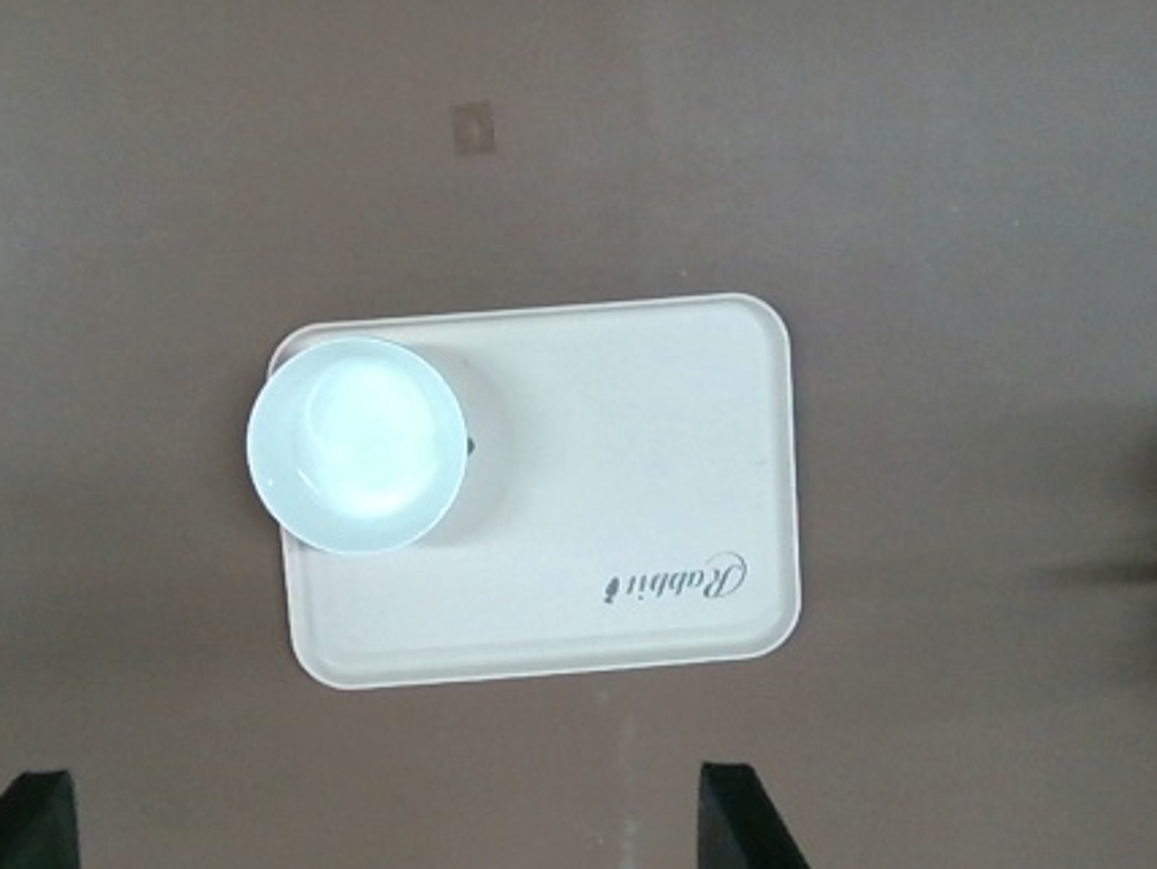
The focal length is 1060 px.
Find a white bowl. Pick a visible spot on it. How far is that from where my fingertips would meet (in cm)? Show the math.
Where the fingertips would meet: pixel (393, 787), depth ~ 16.4 cm
White bowl: pixel (357, 433), depth ~ 60.2 cm
Ahead = object depth - fingertip depth = 60.2 - 16.4 = 43.8 cm
Right of the fingertips ~ -4.8 cm
Down from the fingertips ~ -3.7 cm
Distance = sqrt(ahead**2 + right**2 + down**2) = sqrt(43.8**2 + (-4.8)**2 + (-3.7)**2) = 44.2 cm
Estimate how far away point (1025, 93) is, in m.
0.611
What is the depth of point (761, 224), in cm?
61.6
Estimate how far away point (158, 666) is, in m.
0.634
